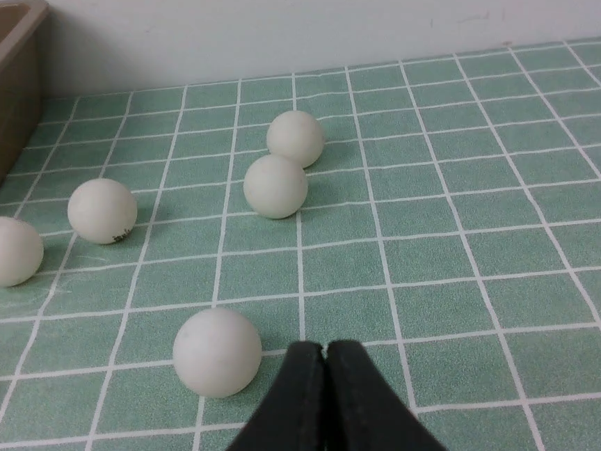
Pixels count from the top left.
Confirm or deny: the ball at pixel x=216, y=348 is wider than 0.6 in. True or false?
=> true
